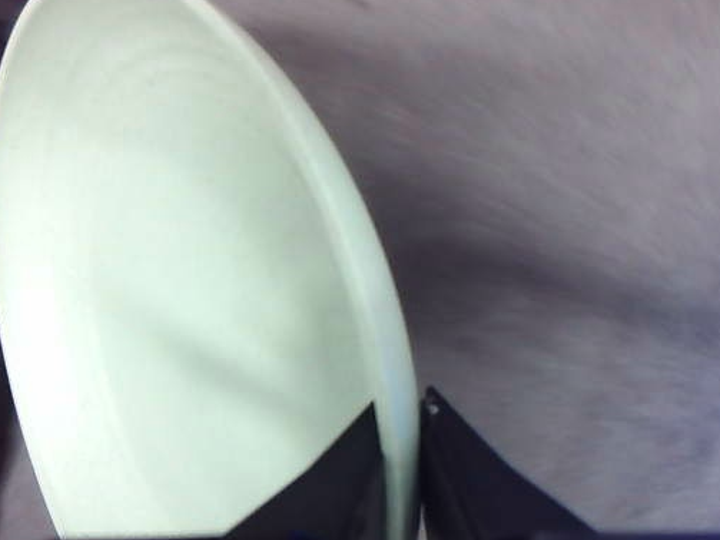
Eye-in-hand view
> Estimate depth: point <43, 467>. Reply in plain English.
In camera coordinates, point <43, 467> has a depth of 22.5 centimetres.
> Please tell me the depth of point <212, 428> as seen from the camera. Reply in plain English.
The z-distance from the camera to point <212, 428> is 20.1 centimetres.
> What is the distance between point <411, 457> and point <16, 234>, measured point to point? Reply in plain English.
Measured point to point, point <411, 457> and point <16, 234> are 18.4 centimetres apart.
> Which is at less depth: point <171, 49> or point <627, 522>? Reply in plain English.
Between point <171, 49> and point <627, 522>, the one more in the foreground is point <171, 49>.
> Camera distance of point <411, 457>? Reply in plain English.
From the lens, point <411, 457> is about 10.6 centimetres away.
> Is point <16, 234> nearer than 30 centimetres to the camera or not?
yep
